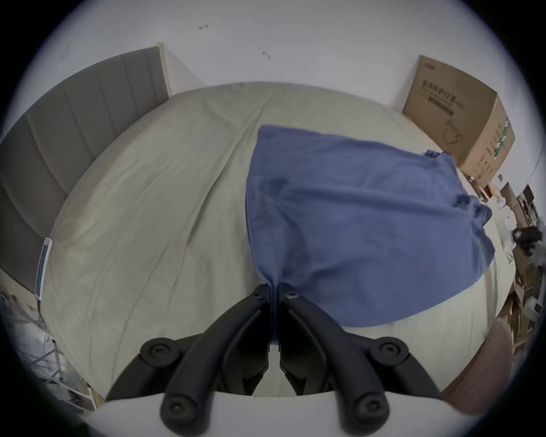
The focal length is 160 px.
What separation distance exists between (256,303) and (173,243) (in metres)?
0.123

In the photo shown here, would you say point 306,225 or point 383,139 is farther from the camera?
point 383,139

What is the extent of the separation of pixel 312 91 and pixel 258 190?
682mm

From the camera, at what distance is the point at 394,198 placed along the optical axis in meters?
0.193

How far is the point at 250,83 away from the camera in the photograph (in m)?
0.645

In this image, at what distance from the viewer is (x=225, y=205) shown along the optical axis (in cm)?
18.1

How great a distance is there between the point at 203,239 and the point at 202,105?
50.4cm

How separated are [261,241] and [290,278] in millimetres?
45

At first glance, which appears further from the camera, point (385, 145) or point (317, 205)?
point (385, 145)

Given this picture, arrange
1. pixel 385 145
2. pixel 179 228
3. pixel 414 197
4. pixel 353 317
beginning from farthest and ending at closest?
pixel 385 145
pixel 414 197
pixel 179 228
pixel 353 317

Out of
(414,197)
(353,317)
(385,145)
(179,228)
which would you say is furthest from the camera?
(385,145)

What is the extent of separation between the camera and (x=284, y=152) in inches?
9.64

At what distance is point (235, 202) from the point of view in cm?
18.4

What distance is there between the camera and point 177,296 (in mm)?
122

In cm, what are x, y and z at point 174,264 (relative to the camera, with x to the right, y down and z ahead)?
(-9.9, 4.5, 13.9)

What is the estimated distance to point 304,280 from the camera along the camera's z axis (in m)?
0.135

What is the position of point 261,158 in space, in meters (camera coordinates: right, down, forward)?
(-0.018, -0.093, 0.234)

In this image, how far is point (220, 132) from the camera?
0.928 feet

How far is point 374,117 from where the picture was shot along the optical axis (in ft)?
1.428

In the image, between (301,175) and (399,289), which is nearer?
(399,289)

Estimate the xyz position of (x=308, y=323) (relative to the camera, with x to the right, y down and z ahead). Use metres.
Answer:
(0.016, 0.048, 0.064)

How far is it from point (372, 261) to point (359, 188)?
4.13 inches
